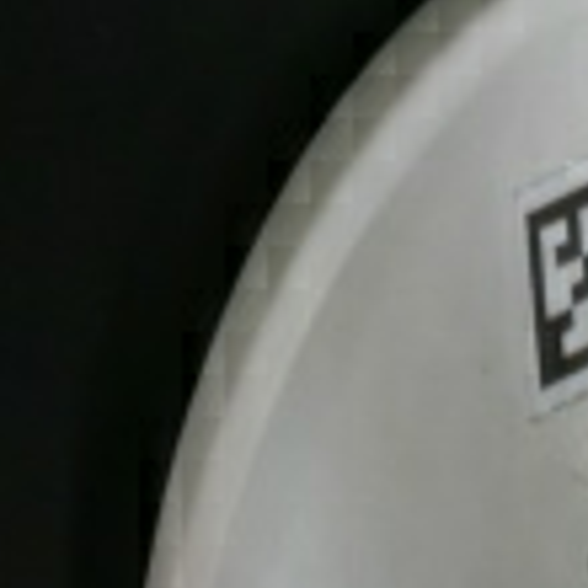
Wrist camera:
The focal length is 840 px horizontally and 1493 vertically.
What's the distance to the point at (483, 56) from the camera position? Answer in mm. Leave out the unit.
143

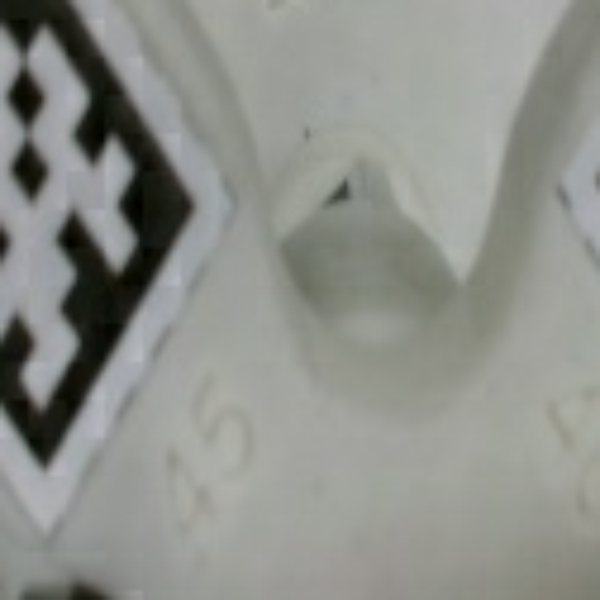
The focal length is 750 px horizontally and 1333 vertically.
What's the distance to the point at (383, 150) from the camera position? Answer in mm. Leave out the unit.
176

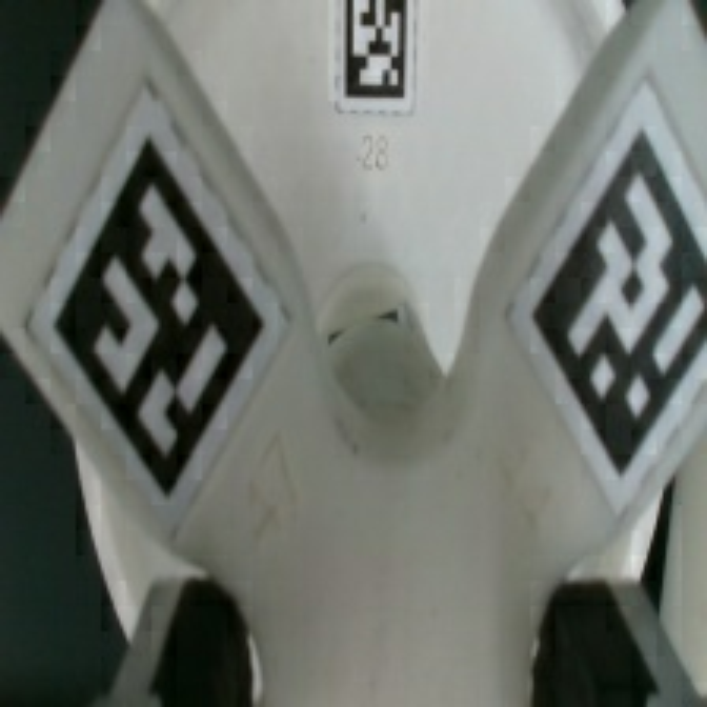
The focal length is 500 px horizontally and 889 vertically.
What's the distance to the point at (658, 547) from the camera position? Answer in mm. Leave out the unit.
184

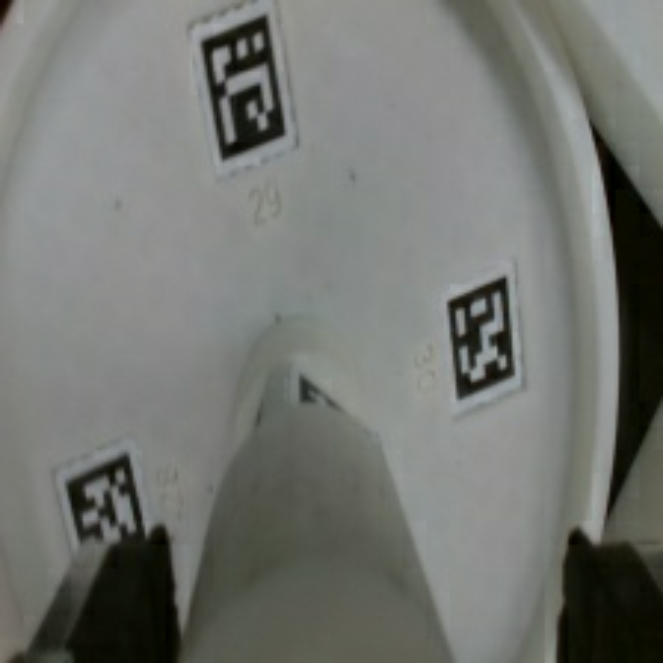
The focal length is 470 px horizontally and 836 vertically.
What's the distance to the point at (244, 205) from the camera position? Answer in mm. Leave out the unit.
143

